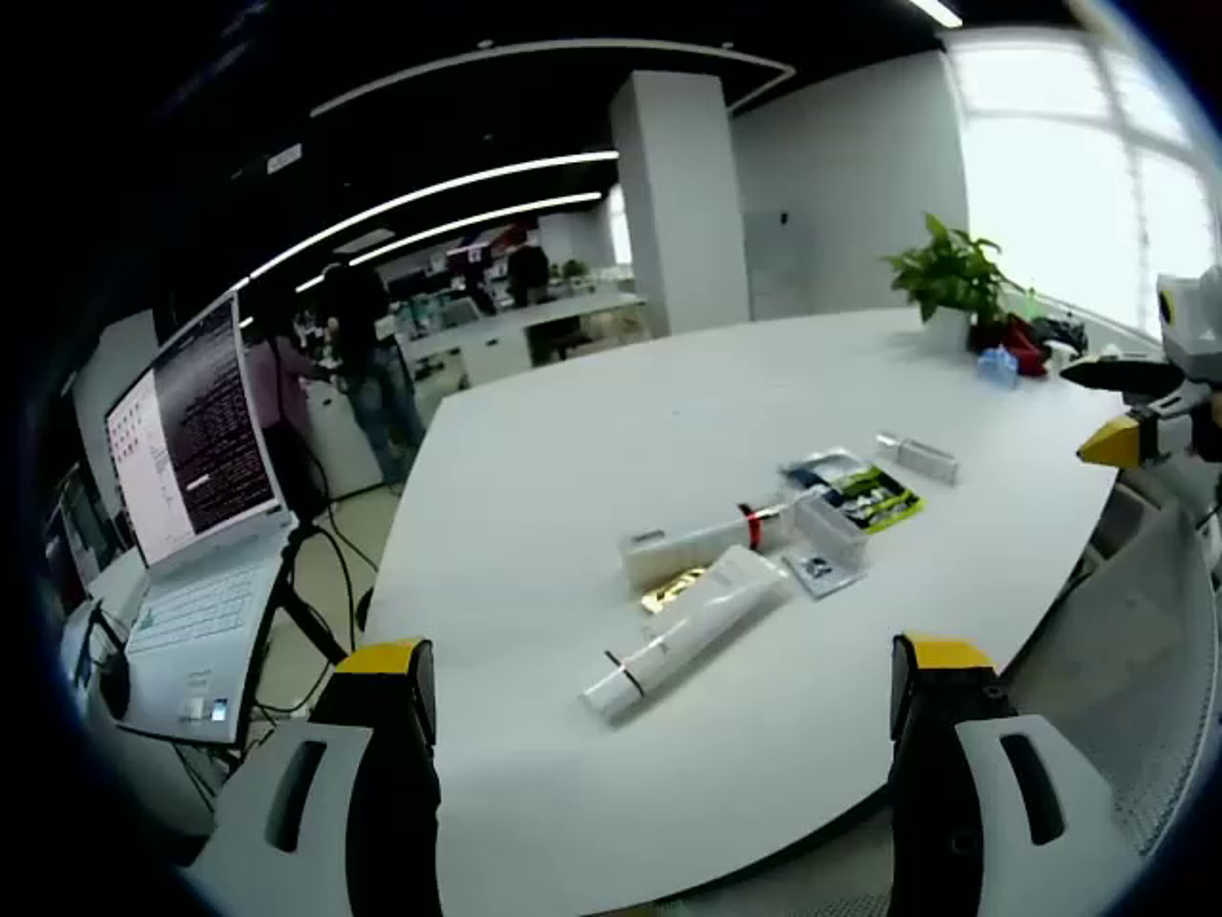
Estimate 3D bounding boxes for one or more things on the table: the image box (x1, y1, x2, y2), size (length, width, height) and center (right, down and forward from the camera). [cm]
1. white tube: [582, 544, 785, 720], [17.9, 4.5, 2.8], [5.7, 13.3, 27.9] cm

